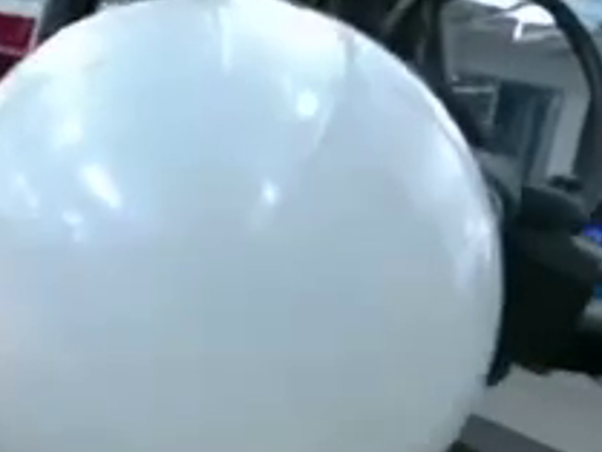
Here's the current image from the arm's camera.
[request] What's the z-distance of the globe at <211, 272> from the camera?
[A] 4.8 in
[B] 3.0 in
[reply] [B]
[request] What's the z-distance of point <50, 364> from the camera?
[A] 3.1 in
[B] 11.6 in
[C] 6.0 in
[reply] [A]
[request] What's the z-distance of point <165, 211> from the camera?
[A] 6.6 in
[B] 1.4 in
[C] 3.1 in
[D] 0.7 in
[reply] [C]
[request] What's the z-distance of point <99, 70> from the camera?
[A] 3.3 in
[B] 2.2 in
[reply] [A]
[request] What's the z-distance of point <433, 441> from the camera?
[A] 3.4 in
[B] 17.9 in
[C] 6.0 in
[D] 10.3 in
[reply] [A]
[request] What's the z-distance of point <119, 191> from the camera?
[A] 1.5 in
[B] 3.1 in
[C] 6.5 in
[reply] [B]
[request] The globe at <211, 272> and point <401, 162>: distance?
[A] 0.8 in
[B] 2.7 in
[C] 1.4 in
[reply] [A]
